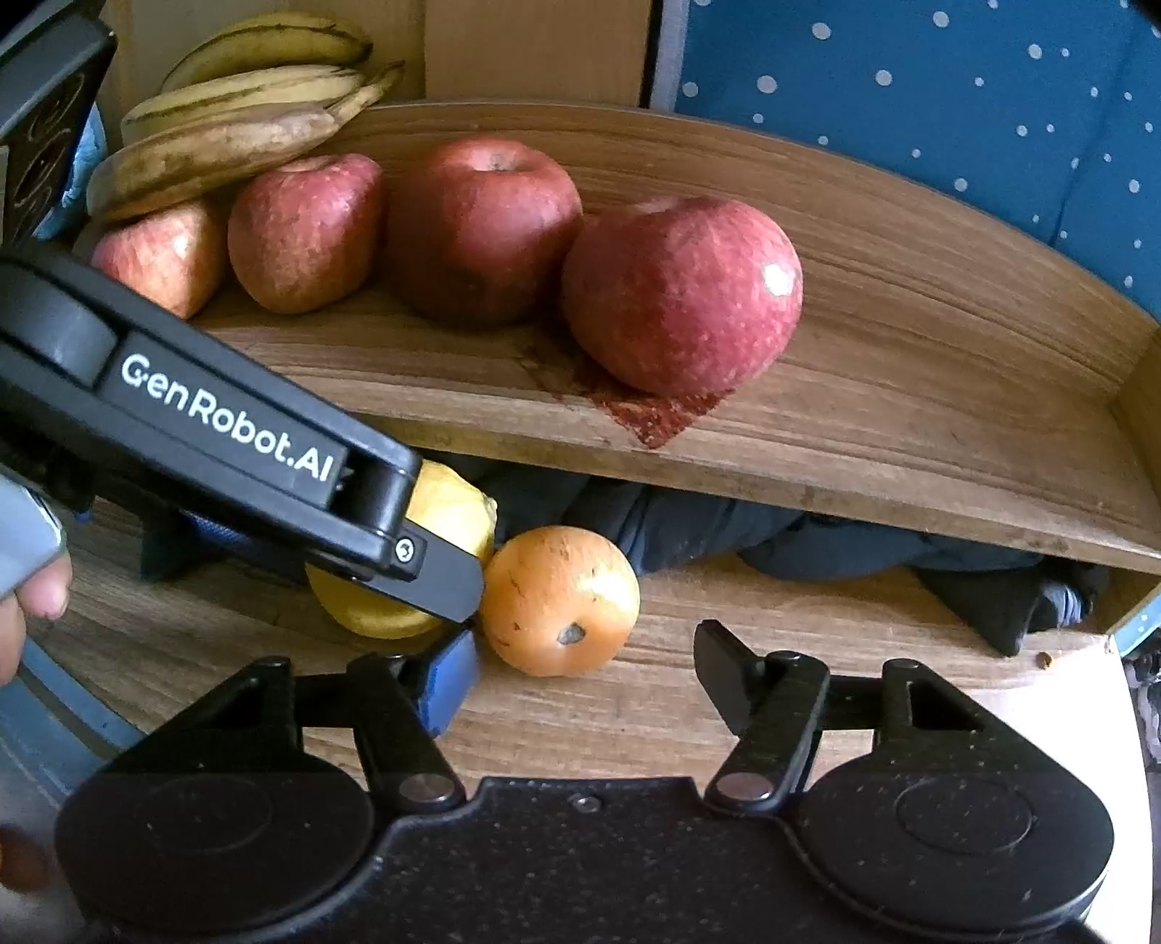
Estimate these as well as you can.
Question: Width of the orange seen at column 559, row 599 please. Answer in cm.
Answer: 4.5 cm

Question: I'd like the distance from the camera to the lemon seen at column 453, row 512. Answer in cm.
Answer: 14.9 cm

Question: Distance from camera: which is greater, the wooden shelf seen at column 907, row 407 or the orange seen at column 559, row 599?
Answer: the wooden shelf

